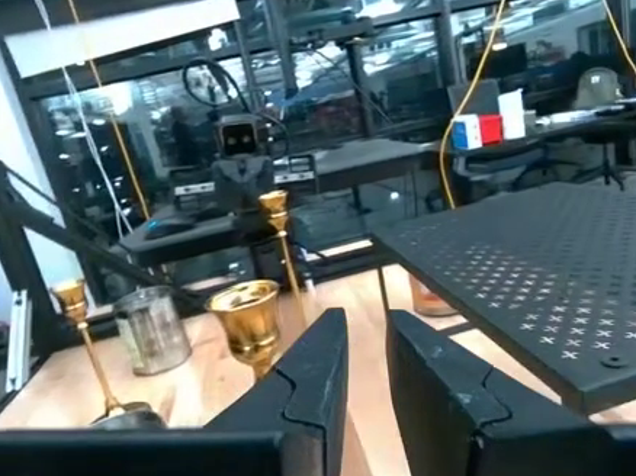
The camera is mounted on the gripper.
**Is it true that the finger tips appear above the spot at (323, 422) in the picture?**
Yes.

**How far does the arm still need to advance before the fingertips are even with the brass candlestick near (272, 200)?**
Roughly 407mm.

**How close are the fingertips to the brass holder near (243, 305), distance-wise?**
Roughly 110mm.

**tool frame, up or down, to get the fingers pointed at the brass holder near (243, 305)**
Down.

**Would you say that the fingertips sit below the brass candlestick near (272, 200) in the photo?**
Yes.

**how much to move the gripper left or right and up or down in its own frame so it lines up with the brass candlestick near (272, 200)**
74mm left and 80mm down.

